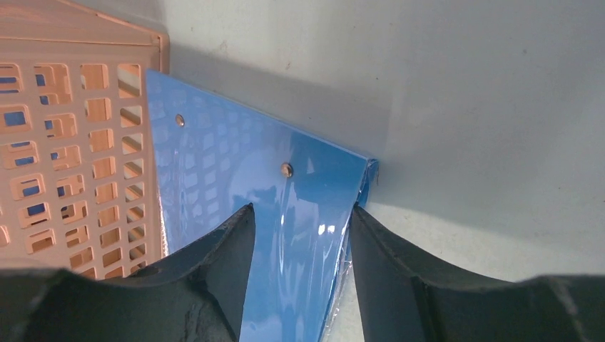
pixel (277, 85) depth (mm) ... 167
pixel (98, 296) vs pixel (48, 34) closest ... pixel (98, 296)
pixel (295, 297) observed depth (mm) ... 187
